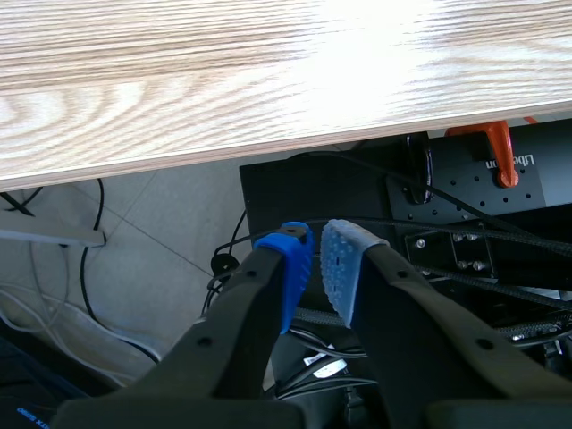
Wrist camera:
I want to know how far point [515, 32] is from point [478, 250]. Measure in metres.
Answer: 0.22 m
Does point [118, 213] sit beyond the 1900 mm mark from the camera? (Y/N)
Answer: N
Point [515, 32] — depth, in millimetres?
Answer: 173 mm
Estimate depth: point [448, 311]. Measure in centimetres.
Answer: 7 cm
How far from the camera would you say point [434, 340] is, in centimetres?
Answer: 7 cm
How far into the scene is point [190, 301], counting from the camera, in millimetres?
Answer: 798 mm
